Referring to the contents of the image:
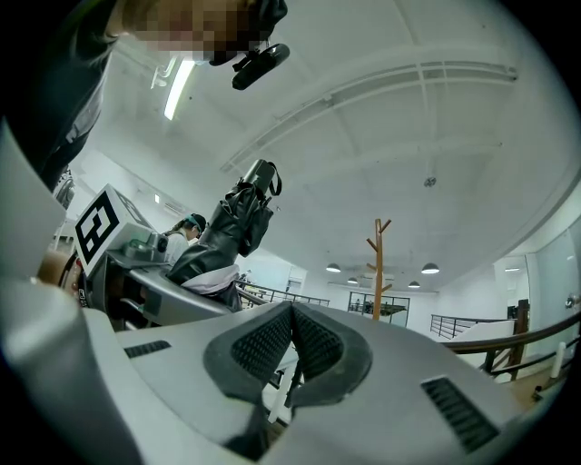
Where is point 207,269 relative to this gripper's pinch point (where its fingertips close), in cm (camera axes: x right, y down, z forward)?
(-7.5, -1.8, 1.4)

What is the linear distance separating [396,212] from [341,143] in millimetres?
2335

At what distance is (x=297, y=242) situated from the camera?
218.80 inches

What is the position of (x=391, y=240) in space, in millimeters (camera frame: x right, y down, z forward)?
(3353, 230, 3981)

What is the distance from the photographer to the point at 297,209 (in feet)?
13.553

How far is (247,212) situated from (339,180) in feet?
10.031

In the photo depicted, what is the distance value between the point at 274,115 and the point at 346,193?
224.4 centimetres

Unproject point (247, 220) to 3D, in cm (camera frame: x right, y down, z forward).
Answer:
(-5.2, -1.6, 15.9)

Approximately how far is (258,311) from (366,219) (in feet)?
13.765

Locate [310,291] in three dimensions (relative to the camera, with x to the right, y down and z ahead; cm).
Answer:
(91.2, 279.4, 631.3)

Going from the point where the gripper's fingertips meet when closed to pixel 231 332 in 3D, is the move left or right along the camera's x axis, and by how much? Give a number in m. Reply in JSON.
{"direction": "left", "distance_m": 0.023}

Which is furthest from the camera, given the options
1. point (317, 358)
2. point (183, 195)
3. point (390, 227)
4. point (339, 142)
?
point (390, 227)

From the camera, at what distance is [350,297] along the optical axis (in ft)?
21.008

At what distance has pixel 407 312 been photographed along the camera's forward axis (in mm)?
4853

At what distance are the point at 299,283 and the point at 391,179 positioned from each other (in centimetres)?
556.5

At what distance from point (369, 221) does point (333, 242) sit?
6.124 ft

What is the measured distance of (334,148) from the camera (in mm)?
2163

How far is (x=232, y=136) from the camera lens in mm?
2209

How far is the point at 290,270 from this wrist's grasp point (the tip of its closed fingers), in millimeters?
6418

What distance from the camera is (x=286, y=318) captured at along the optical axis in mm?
95

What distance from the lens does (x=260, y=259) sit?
6002 mm

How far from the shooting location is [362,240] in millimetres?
4547

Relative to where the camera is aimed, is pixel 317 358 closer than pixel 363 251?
Yes

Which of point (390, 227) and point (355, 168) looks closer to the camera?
point (355, 168)

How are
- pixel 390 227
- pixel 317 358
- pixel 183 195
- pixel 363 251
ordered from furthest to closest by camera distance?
pixel 363 251 > pixel 390 227 > pixel 183 195 > pixel 317 358

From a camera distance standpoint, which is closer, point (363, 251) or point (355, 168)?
point (355, 168)

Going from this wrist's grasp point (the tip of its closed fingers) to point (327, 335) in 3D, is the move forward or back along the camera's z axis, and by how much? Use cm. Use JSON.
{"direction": "back", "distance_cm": 4.2}
